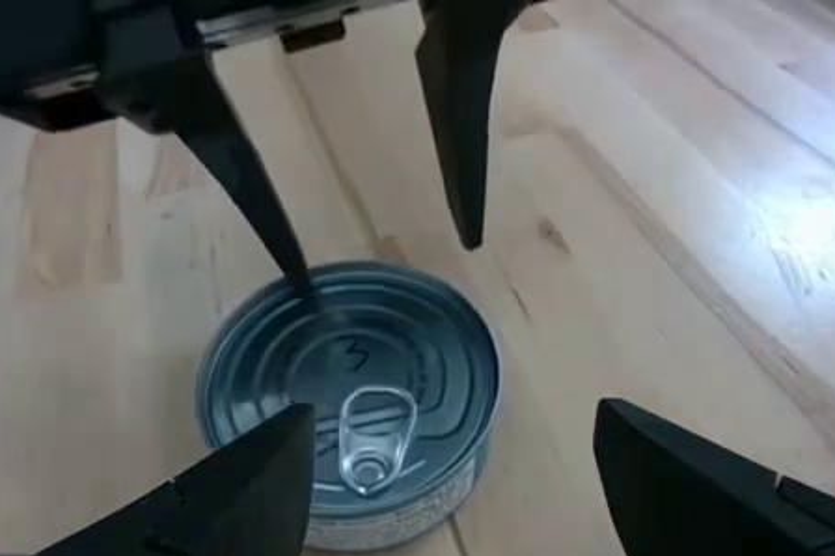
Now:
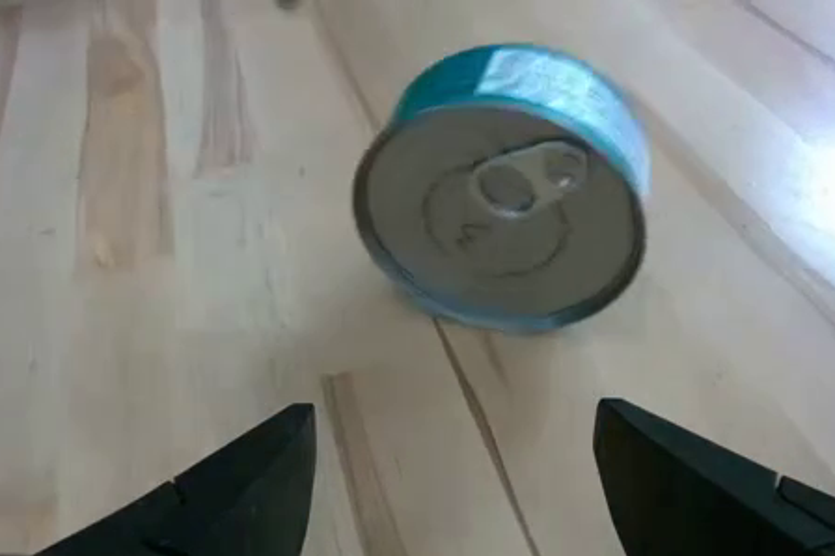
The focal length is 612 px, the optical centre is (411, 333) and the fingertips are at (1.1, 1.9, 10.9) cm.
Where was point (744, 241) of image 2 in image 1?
[678, 279]
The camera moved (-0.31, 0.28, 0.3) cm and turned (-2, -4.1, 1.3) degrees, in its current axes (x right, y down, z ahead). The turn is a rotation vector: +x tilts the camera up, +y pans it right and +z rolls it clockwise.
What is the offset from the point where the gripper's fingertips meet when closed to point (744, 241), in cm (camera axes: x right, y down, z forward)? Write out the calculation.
In image 1: (678, 279)
Lens distortion: small, but the parallax is too slight for a reliable depth
Depth ≈ 22.3 cm
Right of the camera ≈ 12.3 cm
Down from the camera ≈ -3.4 cm
Offset = (right, down, depth) − fingertips = (12.3, -3.4, 22.3) − (1.1, 1.9, 10.9) = (11.2, -5.3, 11.4) cm
Would the fingertips close on that exact spot? no
